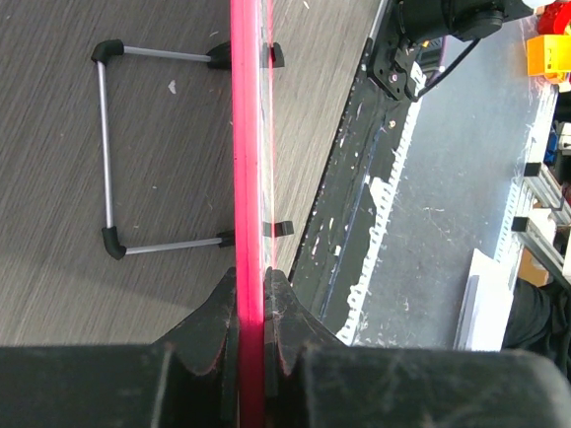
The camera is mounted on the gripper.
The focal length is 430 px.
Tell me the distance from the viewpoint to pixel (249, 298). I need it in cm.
9.2 cm.

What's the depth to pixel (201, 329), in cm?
8.6 cm.

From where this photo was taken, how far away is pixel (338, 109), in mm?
483 mm.

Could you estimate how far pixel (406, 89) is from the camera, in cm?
55.9 cm.

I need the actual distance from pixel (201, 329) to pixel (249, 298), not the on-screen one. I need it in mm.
12 mm.

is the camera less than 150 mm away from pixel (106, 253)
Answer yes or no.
No.

